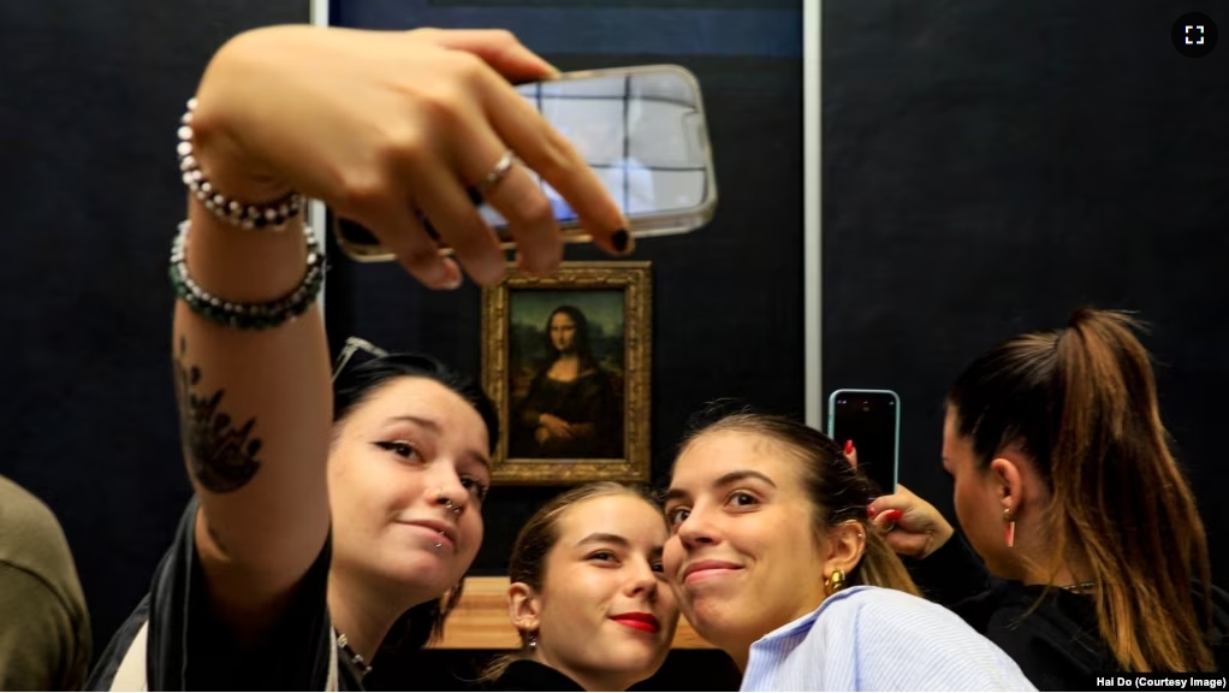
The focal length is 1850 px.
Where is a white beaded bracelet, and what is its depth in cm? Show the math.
Position in the image: (225, 203)
Edges: (178, 150), (280, 230)
Size in pixels = sqrt((280 - 178)^2 + (230 - 150)^2) = 130 px
True size ≈ 5.8 cm
Depth = focal length * true size / size in pixels = 1850 * 5.8 / 130 = 82.5 cm
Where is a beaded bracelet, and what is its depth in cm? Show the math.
Position in the image: (247, 309)
Edges: (171, 284), (319, 295)
Size in pixels = sqrt((319 - 171)^2 + (295 - 284)^2) = 148 px
True size ≈ 6.9 cm
Depth = focal length * true size / size in pixels = 1850 * 6.9 / 148 = 86.2 cm
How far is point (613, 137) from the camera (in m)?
0.900
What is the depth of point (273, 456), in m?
0.915
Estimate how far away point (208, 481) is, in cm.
92.0
